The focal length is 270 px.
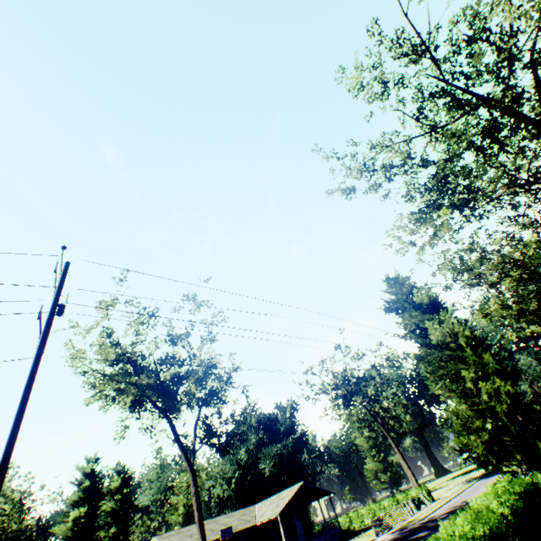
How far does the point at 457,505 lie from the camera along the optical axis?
1003 inches

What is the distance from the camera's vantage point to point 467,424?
57.2 feet

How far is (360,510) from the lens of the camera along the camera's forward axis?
39000mm

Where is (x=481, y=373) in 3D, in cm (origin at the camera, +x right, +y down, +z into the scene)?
(1384, 674, 1775)

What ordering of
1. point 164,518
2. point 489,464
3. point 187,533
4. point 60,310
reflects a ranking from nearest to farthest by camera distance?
point 60,310, point 489,464, point 187,533, point 164,518

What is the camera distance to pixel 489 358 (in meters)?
16.5

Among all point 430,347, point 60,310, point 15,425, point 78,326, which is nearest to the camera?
point 15,425

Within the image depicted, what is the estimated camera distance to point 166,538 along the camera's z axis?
102ft

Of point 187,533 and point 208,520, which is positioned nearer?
point 187,533

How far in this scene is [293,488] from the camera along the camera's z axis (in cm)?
3650

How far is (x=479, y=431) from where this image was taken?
17.0 meters

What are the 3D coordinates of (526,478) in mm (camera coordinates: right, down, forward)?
(10391, 8433, 10992)

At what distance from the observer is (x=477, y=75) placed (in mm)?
13539

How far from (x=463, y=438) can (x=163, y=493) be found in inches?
3592

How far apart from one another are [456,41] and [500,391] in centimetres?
1980

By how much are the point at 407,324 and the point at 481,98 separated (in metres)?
15.3

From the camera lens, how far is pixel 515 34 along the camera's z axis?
12688mm

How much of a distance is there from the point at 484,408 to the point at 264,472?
1874 inches

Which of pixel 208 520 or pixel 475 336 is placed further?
pixel 208 520

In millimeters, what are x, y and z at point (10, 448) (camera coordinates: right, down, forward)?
(-5488, 3757, 5711)

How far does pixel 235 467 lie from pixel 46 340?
5637 cm

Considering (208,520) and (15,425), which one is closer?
(15,425)

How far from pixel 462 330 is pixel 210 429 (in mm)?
21433
